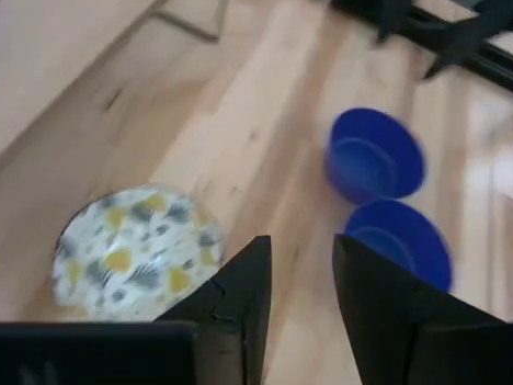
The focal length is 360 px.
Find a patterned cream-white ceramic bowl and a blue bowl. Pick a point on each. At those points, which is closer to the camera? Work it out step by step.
Patterned cream-white ceramic bowl: pixel (137, 255), depth: about 31.6 cm
Blue bowl: pixel (386, 225), depth: about 39.3 cm
Compare the depths: 31.6 < 39.3
Closer to the camera: patterned cream-white ceramic bowl
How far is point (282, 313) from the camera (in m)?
0.334
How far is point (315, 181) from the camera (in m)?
0.414
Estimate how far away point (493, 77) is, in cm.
60.8
